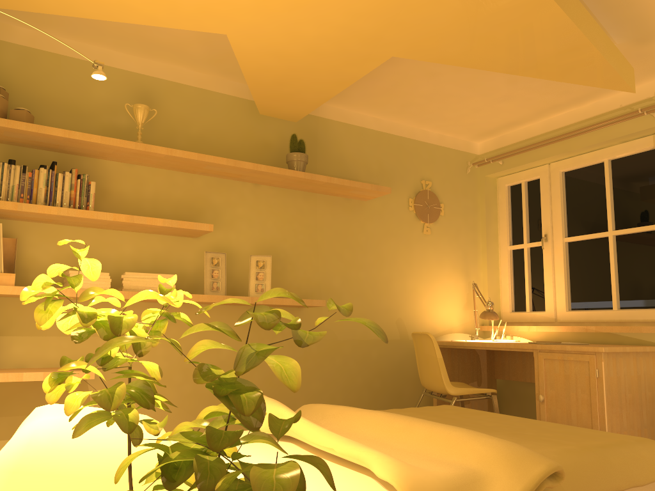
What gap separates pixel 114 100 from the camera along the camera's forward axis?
3.31 metres

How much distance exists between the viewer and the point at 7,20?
119 inches

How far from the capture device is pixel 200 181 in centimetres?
353

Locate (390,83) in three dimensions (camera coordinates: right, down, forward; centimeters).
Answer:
(41, -107, 373)

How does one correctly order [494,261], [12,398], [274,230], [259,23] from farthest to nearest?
[494,261], [274,230], [12,398], [259,23]

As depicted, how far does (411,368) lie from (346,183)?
1499mm

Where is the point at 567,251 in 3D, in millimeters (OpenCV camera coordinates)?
(1799, 46, 4248)

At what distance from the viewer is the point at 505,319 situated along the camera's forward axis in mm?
4658

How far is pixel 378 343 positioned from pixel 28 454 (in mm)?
3096

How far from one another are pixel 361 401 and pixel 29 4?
3029mm

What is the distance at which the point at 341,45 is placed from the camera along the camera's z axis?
2.74 meters

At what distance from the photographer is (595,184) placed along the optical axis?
4.10 metres

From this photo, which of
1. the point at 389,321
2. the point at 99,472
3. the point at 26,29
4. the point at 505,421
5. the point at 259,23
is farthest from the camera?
the point at 389,321

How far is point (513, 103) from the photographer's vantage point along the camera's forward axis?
4024mm

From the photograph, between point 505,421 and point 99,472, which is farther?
point 505,421

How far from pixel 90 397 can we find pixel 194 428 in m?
0.62

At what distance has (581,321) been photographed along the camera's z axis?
407 cm

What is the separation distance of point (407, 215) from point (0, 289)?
2.79 metres

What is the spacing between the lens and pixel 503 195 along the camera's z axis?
4789mm

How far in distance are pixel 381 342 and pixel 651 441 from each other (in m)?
2.26

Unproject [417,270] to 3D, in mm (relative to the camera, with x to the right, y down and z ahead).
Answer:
(693, 190, 4371)

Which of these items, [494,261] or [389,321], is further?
[494,261]
